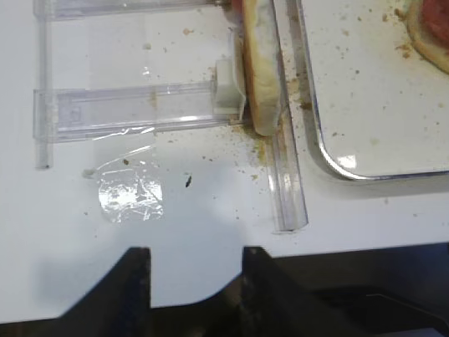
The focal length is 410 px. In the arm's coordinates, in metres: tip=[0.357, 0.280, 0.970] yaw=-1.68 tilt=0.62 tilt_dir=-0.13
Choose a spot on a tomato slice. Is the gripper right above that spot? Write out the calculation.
Tomato slice: pixel (440, 12)
Going straight down, the gripper lands at: (190, 279)
Error right in the image ~ 0.177 m
Error up in the image ~ 0.181 m
Image right, in the arm's axes = (cos(yaw), sin(yaw)) = (cos(-1.68), sin(-1.68)) = (-0.109, -0.994)
Image up, in the arm's axes = (-sin(yaw), cos(yaw)) = (0.994, -0.109)
Move = error right * image right + error up * image up = 0.177 * (-0.109, -0.994) + 0.181 * (0.994, -0.109) = (0.161, -0.196) m
Goal = tip + move = (0.357, 0.280) + (0.161, -0.196) = (0.518, 0.084) m
Length of the move = sqrt(0.161**2 + (-0.196)**2) = 0.254 m
Lined up (within 0.02 m)? 0.254 >= 0.02, so no
